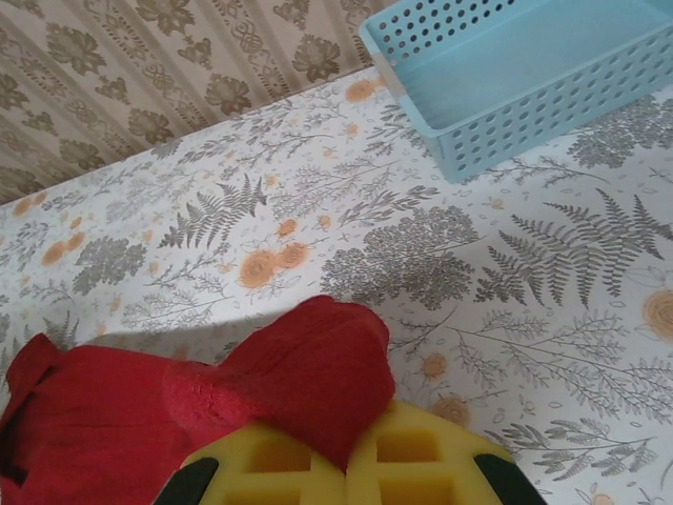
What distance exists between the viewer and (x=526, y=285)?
0.33 metres

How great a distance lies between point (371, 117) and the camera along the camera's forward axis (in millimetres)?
495

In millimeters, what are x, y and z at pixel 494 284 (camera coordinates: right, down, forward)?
(130, 27, 343)

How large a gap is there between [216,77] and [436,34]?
0.988 feet

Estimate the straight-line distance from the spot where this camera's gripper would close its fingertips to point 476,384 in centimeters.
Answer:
25.0

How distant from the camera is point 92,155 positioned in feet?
2.20

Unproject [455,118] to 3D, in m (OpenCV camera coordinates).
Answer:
(0.125, -0.144, 0.440)

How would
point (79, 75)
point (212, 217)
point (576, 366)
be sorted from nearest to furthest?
point (576, 366) → point (212, 217) → point (79, 75)

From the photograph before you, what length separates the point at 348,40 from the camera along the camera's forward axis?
1.769 ft

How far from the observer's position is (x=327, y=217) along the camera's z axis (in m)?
0.44

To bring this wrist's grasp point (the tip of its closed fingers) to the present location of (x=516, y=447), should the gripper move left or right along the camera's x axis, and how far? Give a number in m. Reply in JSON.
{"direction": "right", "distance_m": 0.122}

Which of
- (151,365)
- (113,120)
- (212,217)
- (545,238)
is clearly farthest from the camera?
(113,120)

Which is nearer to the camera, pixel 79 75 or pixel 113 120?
pixel 79 75

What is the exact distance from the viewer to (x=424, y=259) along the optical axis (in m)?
0.38

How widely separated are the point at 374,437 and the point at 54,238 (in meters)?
0.70

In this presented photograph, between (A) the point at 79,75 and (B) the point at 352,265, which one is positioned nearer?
(B) the point at 352,265

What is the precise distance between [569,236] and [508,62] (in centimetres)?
22.6

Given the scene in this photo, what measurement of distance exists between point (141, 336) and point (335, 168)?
28.9 centimetres

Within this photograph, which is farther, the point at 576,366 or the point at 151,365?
the point at 151,365

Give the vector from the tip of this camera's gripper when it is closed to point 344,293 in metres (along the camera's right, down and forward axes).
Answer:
(0.003, 0.003, 0.298)

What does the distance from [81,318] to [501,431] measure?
1.607 ft

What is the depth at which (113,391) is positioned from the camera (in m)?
0.40

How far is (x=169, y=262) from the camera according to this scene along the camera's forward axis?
49.8cm

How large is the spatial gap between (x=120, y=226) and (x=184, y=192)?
10.7 centimetres

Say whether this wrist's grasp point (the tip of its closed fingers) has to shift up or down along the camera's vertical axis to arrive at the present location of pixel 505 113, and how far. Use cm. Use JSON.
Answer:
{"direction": "up", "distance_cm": 15.1}

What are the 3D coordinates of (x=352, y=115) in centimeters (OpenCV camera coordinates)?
(1.6, -17.0, 50.8)

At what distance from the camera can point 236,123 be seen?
59.0cm
